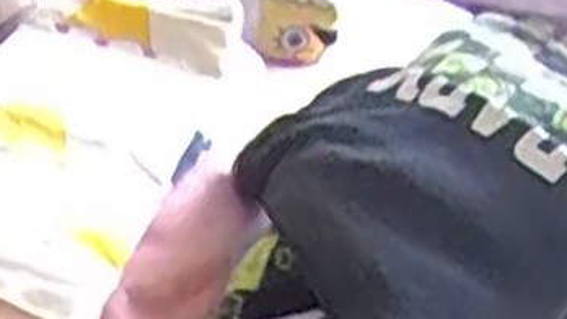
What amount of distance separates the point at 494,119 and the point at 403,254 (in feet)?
0.311

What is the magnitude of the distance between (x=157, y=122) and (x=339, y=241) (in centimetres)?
20.4

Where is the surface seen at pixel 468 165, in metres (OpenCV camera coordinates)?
(0.087, 0.003, 0.546)

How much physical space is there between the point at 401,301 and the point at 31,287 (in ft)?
0.503

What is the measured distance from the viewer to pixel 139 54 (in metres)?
0.702

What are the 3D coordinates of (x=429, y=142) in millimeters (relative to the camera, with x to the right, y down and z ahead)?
(71, -8, 562)

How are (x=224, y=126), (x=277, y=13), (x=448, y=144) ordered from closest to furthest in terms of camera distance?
(x=448, y=144), (x=224, y=126), (x=277, y=13)

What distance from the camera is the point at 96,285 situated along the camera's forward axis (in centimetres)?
49.6

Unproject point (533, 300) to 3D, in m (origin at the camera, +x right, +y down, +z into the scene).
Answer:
(0.100, 0.056, 0.466)

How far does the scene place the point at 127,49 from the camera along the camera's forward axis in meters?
0.707

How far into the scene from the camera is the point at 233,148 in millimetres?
668

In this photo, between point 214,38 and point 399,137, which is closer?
point 399,137

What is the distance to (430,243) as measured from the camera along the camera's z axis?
50.0 centimetres

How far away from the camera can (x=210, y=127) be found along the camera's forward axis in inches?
26.48

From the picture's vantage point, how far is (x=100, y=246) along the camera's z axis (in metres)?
0.518

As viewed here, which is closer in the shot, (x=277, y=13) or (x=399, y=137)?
(x=399, y=137)

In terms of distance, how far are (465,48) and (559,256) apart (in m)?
0.221

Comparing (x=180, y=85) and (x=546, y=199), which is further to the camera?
(x=180, y=85)

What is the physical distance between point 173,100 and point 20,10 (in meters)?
0.116

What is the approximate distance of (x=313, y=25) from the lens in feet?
2.729

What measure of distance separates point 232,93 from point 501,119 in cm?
18.7

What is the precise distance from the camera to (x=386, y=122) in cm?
55.8

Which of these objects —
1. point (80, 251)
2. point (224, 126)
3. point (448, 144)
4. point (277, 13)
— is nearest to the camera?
point (80, 251)
